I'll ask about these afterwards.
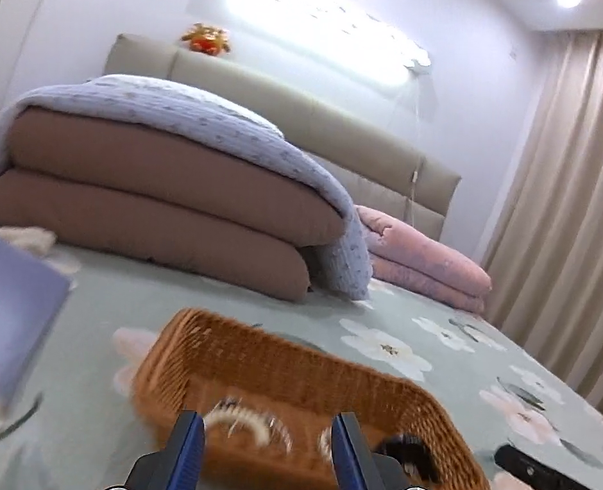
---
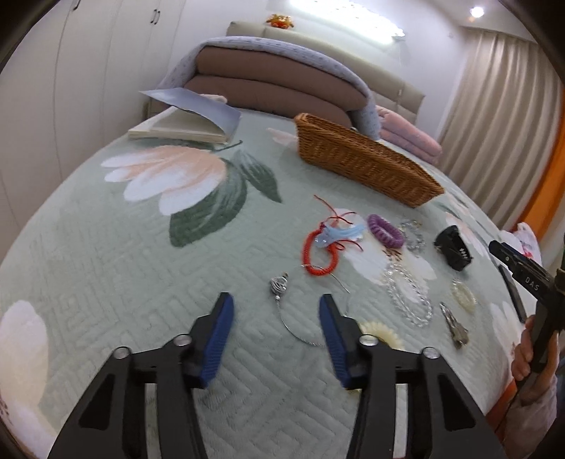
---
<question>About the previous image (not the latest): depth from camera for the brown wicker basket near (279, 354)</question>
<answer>38.3 centimeters.</answer>
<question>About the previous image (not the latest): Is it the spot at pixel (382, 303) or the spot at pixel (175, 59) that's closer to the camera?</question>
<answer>The spot at pixel (382, 303).</answer>
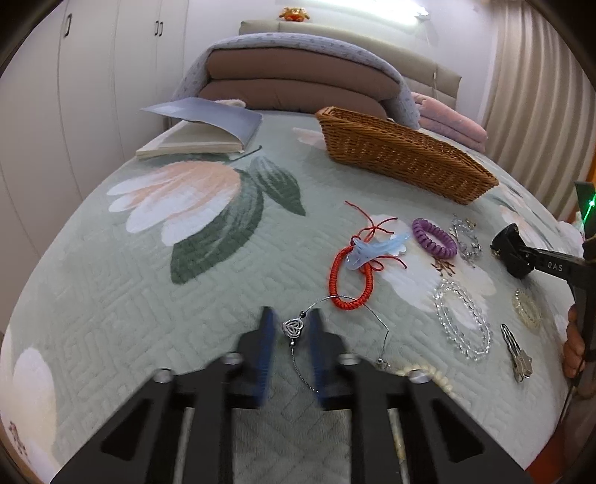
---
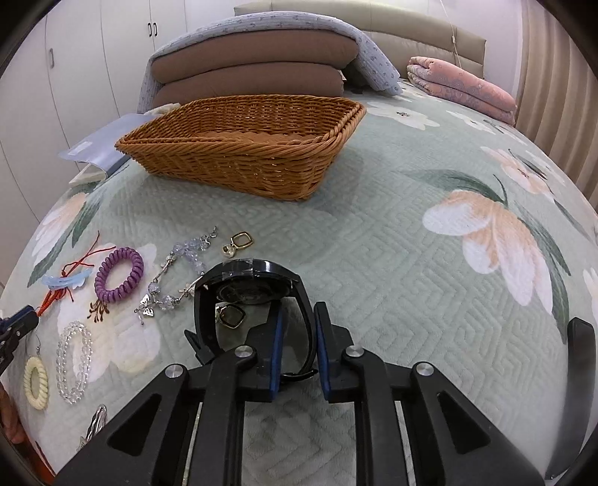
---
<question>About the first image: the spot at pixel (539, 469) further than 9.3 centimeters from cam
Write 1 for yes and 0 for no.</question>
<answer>1</answer>
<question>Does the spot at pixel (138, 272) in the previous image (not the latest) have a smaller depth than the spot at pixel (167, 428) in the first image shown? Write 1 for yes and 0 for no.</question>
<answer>1</answer>
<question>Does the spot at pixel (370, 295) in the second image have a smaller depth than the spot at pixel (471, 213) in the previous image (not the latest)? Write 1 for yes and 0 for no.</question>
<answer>1</answer>
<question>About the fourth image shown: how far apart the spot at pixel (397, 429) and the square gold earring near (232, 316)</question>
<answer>11.1 centimeters.</answer>
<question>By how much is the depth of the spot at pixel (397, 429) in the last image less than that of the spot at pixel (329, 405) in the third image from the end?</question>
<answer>5.3 centimeters.</answer>
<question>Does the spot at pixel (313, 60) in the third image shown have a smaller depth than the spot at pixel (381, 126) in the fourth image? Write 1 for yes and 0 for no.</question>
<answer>0</answer>
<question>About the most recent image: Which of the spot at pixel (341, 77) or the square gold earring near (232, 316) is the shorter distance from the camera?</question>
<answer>The square gold earring near (232, 316).</answer>
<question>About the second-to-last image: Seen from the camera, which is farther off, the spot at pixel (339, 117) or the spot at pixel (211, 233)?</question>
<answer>The spot at pixel (339, 117).</answer>
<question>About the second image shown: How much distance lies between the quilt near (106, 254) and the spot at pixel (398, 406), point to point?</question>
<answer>22.7 centimeters.</answer>
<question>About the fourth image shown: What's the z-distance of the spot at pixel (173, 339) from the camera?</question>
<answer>12.0 centimeters.</answer>
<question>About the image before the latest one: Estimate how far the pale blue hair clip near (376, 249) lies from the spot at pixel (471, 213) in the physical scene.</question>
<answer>24.3 centimeters.</answer>
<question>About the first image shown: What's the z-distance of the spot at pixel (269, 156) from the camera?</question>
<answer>69.3 centimeters.</answer>
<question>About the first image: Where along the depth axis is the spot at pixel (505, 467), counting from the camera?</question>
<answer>24.2 centimeters.</answer>
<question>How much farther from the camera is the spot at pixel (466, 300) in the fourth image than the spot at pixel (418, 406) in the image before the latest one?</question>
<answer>7.9 centimeters.</answer>
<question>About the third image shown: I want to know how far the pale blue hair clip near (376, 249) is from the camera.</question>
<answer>16.1 centimeters.</answer>
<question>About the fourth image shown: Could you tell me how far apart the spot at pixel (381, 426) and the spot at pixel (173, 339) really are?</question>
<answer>12.7 centimeters.</answer>
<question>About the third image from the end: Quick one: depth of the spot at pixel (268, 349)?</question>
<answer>11.2 centimeters.</answer>
